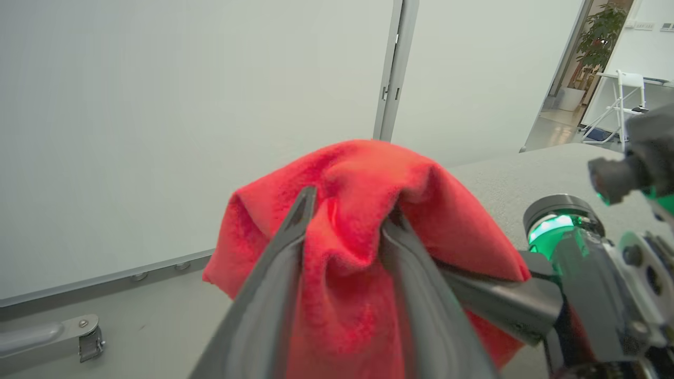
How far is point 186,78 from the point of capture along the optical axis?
47.9 cm

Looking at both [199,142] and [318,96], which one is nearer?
[199,142]

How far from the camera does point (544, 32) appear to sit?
971 millimetres

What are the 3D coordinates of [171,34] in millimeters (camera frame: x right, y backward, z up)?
(-289, -437, 256)

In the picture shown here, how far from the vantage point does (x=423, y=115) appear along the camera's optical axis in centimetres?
85.2

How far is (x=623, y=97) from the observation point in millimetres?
2645

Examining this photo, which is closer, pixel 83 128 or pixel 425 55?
pixel 83 128

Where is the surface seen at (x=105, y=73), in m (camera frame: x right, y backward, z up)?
(-0.391, -0.415, 0.180)

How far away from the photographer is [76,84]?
40.1cm

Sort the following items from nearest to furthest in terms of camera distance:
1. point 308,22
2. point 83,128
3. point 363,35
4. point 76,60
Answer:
1. point 76,60
2. point 83,128
3. point 308,22
4. point 363,35

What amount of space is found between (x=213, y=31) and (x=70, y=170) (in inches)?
14.42

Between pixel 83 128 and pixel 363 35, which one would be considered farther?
pixel 363 35

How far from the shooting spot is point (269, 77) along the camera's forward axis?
555 millimetres

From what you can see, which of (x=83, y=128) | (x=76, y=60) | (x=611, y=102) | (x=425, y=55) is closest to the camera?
(x=76, y=60)

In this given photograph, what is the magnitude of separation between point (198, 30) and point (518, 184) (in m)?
0.71

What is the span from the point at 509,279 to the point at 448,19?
829 mm

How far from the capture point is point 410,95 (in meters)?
0.79

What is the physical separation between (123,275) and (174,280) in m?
0.12

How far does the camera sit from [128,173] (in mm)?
498

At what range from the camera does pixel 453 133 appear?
0.97 m

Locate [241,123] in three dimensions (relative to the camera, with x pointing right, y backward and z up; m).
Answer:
(-0.211, -0.570, 0.127)

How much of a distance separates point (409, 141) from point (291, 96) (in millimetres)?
451

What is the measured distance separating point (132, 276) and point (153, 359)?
0.829 feet
